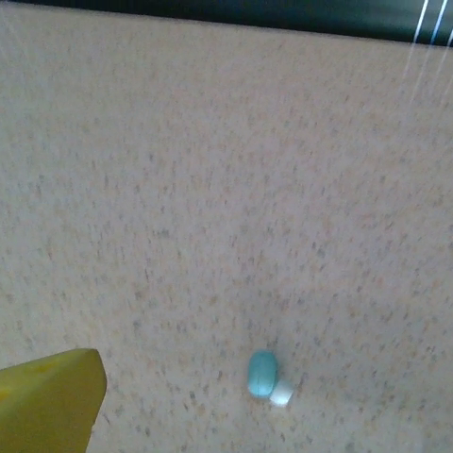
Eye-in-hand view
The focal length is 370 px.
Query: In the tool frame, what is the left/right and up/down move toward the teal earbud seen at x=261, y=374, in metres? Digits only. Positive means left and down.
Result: 0.011, 0.065
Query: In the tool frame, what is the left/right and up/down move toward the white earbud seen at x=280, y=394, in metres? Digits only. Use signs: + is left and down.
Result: 0.002, 0.075
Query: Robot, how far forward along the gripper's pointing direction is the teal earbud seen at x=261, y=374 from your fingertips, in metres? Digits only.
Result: 0.057
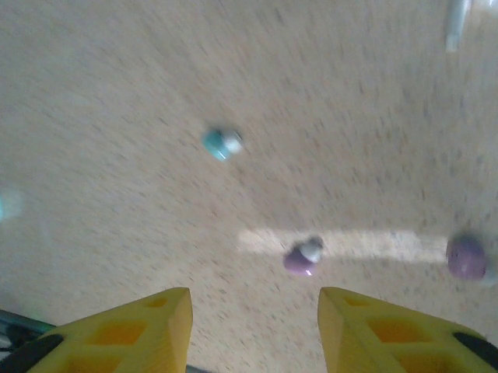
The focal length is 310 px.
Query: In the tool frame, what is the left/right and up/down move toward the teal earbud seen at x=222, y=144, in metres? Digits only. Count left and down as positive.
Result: 0.021, -0.009
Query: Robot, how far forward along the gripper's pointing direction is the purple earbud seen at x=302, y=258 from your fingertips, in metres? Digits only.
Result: 0.093
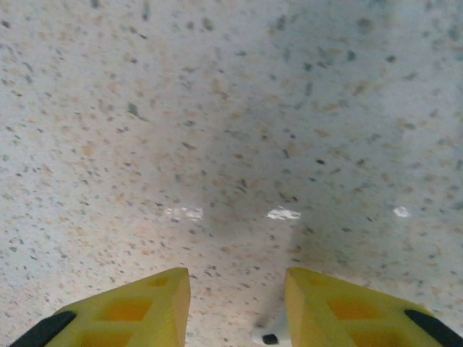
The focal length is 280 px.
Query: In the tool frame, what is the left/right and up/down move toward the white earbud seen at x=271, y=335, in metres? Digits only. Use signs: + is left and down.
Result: -0.015, 0.039
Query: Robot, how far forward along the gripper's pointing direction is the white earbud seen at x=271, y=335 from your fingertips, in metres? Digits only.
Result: 0.008
